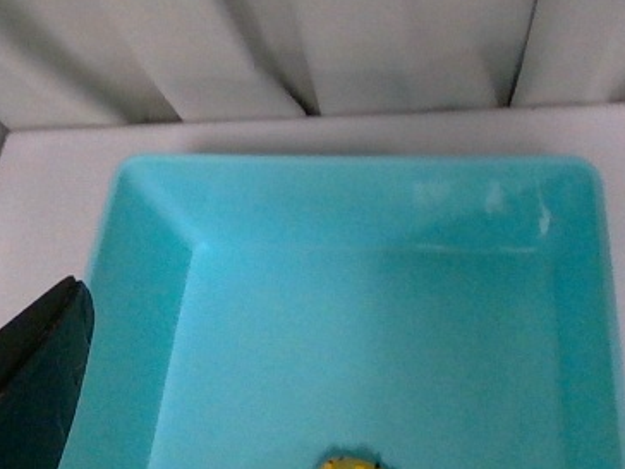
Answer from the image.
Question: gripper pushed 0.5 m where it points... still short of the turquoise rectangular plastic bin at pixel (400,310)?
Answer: nope

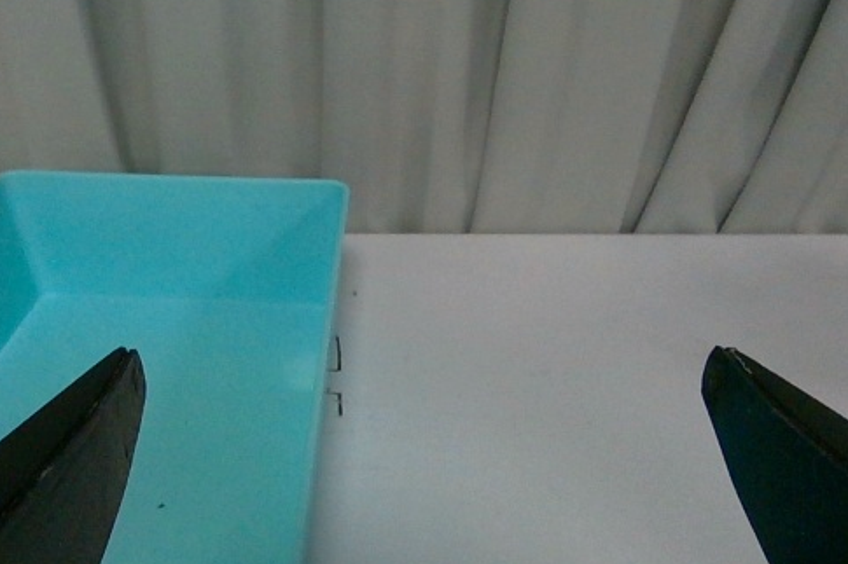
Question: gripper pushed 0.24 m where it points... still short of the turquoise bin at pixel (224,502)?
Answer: nope

